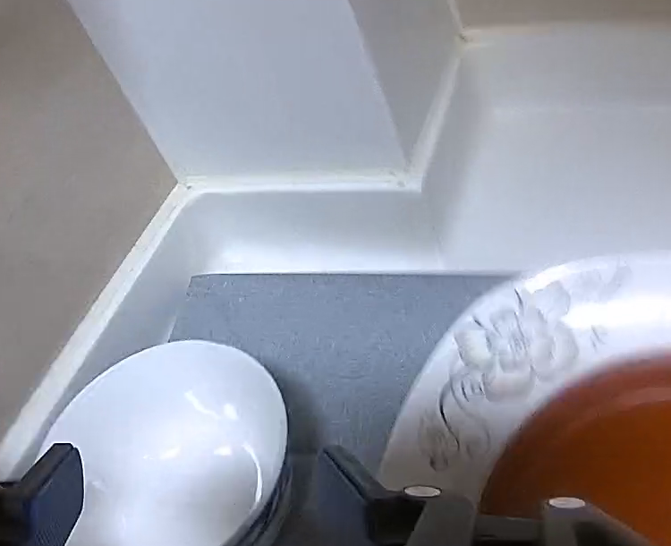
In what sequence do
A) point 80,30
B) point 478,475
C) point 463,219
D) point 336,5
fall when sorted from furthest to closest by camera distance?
point 463,219
point 80,30
point 336,5
point 478,475

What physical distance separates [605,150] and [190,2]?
0.827 ft

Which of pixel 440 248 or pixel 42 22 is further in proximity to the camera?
pixel 440 248

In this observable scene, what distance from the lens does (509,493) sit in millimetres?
237

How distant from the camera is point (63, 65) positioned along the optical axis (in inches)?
12.38

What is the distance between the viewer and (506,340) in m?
0.272

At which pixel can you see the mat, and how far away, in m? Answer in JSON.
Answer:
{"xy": [356, 327], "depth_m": 0.334}

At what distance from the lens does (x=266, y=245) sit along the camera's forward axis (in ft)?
1.288

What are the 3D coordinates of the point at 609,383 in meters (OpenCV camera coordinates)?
(0.113, 0.043, 0.254)

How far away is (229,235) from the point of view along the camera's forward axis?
400mm

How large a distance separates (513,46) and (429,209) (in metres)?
0.146

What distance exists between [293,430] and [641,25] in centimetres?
31.7

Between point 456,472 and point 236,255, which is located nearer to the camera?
point 456,472

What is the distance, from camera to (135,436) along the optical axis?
0.954 feet

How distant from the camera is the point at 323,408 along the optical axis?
1.014 ft

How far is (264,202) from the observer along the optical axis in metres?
0.379

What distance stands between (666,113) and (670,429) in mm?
232

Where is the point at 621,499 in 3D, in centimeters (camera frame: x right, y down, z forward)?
(11.2, 8.2, 22.7)
